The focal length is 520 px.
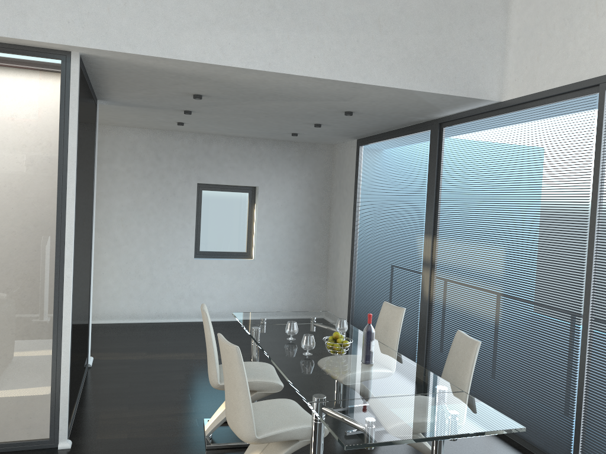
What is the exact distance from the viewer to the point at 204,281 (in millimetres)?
7598

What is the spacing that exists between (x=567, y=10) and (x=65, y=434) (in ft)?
15.1

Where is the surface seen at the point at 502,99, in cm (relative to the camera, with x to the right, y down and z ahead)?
(166, -107, 437)

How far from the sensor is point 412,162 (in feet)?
19.0

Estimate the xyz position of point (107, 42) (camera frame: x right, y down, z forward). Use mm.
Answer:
(-1278, -1209, 3430)

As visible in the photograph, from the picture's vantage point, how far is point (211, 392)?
15.7 ft

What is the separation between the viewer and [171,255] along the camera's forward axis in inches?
293

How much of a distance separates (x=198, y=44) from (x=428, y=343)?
3.59m

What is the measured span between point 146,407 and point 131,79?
2.71 metres

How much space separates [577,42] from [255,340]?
10.2 ft

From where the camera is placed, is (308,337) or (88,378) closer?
(308,337)

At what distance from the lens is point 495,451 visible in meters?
3.88

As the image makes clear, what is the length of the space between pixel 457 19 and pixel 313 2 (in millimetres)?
1219

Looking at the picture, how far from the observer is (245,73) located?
3.85 m

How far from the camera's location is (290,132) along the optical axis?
269 inches

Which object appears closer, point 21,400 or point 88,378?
point 21,400

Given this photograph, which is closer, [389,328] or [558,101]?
[558,101]

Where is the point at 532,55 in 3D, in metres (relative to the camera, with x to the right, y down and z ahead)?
(1.78, -1.33, 4.06)

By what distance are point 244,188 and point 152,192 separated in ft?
4.47

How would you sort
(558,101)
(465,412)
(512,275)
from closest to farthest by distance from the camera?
(465,412)
(558,101)
(512,275)

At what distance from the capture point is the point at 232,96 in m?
4.71

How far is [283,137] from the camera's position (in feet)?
24.4

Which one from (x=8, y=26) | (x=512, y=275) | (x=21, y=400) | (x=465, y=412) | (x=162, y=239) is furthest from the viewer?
(x=162, y=239)
